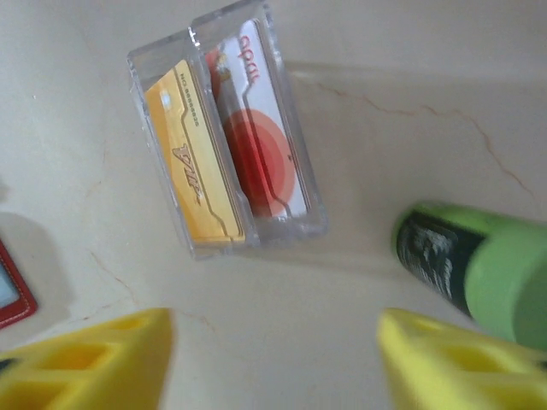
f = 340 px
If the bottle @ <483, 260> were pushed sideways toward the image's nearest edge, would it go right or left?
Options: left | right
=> right
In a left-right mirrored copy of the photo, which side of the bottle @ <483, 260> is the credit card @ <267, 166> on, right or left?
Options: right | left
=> right
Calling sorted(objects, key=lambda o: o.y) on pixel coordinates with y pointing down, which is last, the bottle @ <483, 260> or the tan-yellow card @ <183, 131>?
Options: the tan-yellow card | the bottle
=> the bottle
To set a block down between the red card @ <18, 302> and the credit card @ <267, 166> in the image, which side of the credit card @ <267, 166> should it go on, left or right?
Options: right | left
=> left
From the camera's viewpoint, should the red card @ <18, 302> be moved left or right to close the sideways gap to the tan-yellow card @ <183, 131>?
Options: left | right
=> right
